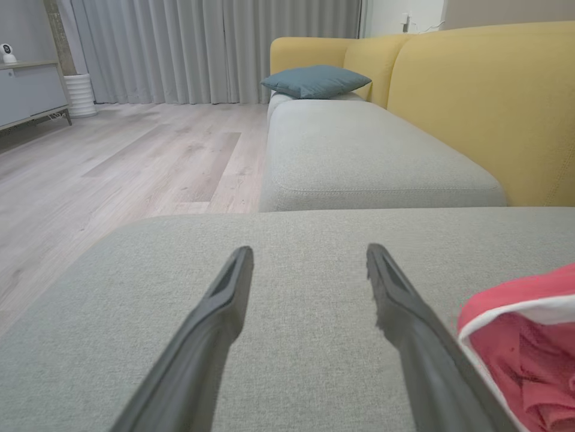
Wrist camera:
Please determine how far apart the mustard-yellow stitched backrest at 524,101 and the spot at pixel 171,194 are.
It comes to 132cm.
